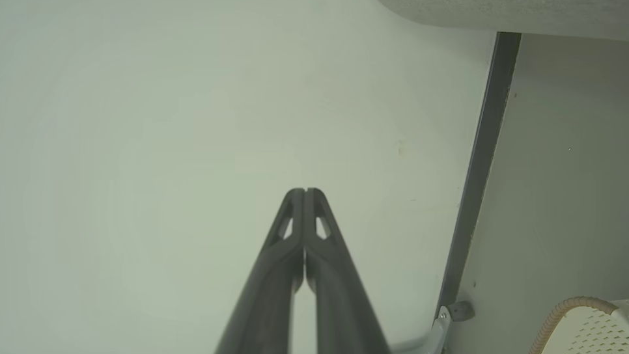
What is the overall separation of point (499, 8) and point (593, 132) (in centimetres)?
35.8

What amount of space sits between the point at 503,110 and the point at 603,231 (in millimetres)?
284

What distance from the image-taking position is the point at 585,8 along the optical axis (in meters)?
0.173

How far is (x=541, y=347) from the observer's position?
397 millimetres

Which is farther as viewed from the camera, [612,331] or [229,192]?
[229,192]

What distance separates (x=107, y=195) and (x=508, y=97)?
0.781 metres

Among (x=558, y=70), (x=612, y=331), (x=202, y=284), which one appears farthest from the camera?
(x=202, y=284)

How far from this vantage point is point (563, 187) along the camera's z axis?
0.510 m

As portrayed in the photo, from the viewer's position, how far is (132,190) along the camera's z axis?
568mm

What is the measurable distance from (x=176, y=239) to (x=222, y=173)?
0.572ft

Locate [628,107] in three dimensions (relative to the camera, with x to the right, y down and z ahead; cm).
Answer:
(42.1, -9.4, 40.0)

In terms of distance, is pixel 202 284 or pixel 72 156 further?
pixel 202 284

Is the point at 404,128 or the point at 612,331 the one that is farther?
the point at 404,128

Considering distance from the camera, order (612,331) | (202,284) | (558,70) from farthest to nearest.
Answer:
(202,284), (558,70), (612,331)

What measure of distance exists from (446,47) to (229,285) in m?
0.649

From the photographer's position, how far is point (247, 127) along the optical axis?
0.561 meters

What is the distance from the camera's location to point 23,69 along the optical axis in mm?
455

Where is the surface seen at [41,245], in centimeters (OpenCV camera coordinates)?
(-52.0, 13.0, 58.0)

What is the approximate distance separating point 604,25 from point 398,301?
774 millimetres

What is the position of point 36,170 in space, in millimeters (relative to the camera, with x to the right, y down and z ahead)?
(-470, -11, 520)

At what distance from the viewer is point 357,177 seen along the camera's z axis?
0.639 metres

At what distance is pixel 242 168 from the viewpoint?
590 mm

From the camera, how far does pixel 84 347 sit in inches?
27.90
